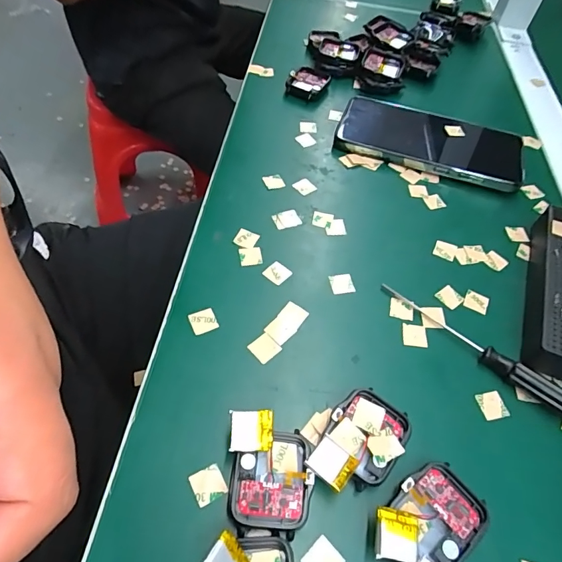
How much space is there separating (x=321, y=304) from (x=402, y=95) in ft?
0.951

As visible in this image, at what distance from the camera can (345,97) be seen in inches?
16.99

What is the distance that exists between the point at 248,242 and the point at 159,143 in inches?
25.38

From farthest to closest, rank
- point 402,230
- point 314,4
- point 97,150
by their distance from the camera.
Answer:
1. point 97,150
2. point 314,4
3. point 402,230

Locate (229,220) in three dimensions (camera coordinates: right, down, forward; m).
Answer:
(-0.039, -0.046, 0.317)

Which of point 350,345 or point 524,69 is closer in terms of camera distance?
point 350,345

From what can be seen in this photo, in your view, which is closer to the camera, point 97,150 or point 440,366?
point 440,366

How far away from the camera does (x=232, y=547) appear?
185 millimetres

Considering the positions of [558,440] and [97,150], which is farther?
[97,150]

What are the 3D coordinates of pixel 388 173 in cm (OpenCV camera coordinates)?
(9.4, -9.5, 37.0)

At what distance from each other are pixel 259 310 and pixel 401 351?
0.306ft

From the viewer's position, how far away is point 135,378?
1.272 ft

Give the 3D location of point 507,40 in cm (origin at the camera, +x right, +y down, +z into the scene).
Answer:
(28.7, -30.5, 53.7)

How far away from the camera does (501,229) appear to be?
1.111 ft

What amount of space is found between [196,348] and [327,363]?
0.260ft

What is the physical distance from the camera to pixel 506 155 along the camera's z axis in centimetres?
39.3

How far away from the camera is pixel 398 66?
443 mm

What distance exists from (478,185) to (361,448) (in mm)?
255

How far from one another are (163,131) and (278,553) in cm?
78.6

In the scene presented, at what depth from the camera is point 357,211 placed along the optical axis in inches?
13.00

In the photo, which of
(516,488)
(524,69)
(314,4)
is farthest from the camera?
(314,4)

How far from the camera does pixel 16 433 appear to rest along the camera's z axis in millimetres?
120

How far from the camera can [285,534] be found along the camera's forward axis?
194 millimetres
